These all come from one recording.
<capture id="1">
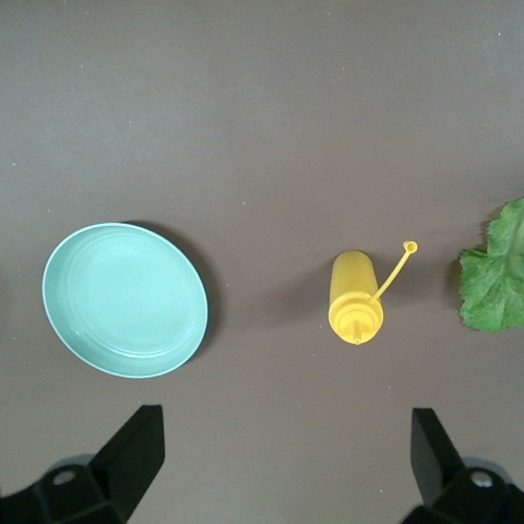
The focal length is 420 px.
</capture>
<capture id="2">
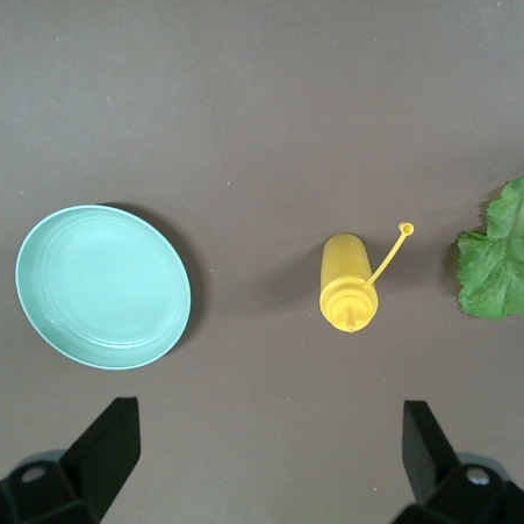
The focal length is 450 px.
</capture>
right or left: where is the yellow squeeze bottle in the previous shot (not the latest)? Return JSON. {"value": "right"}
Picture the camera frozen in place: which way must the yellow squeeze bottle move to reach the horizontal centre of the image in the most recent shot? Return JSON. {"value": "left"}
